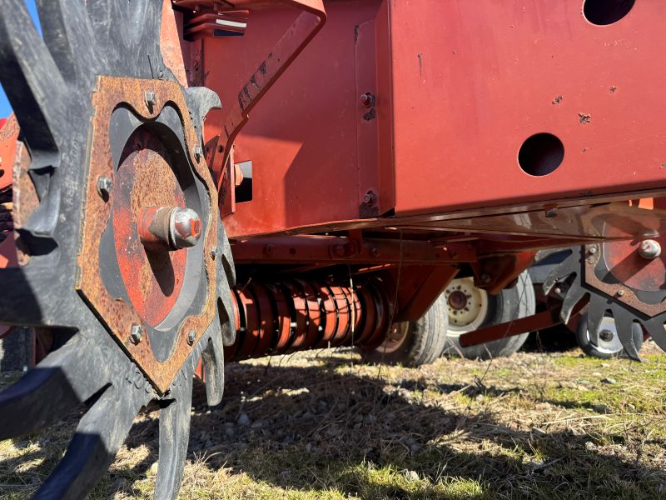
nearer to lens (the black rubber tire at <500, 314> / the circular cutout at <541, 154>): The circular cutout.
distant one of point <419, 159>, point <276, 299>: Point <276, 299>.
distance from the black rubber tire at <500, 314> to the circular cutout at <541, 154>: 317 centimeters.
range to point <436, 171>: 188 centimeters.
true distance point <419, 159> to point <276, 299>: 111 centimeters.
